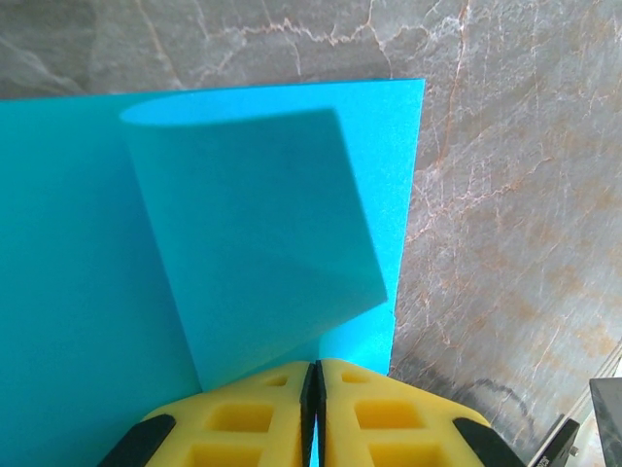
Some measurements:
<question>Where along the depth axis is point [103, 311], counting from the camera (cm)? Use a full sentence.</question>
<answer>The estimated depth of point [103, 311] from the camera is 5.6 cm.</answer>
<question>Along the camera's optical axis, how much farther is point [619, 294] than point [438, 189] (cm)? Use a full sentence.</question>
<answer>From the camera, point [619, 294] is more distant than point [438, 189] by 26.7 cm.</answer>
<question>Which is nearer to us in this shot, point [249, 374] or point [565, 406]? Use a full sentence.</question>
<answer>Between point [249, 374] and point [565, 406], the one closer to the camera is point [249, 374].</answer>
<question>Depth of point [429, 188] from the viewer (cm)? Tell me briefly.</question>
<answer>Measured from the camera, point [429, 188] is 10.2 cm away.</answer>
